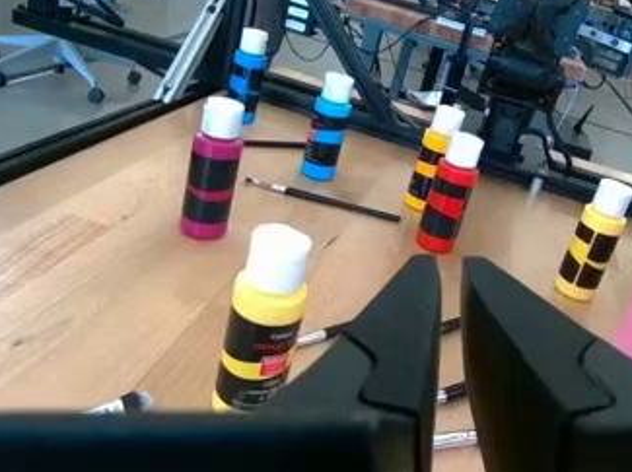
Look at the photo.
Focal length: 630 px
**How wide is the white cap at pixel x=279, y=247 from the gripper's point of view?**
2.6 centimetres

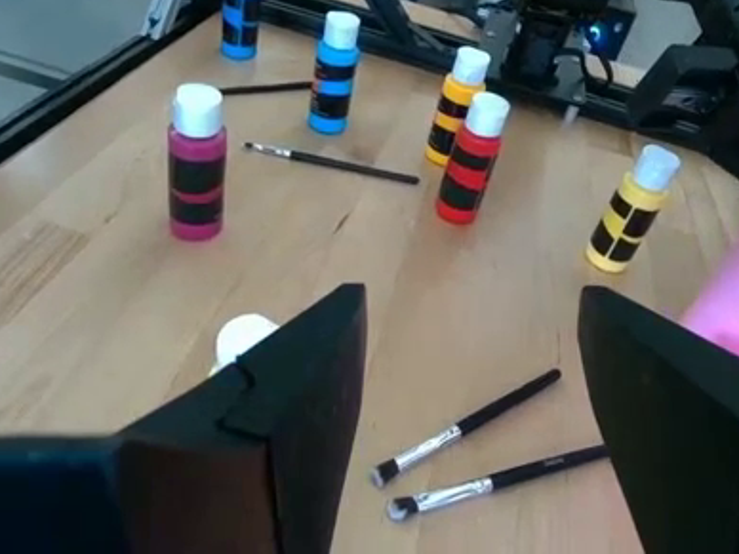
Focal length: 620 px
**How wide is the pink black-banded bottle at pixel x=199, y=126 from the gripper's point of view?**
3.1 centimetres

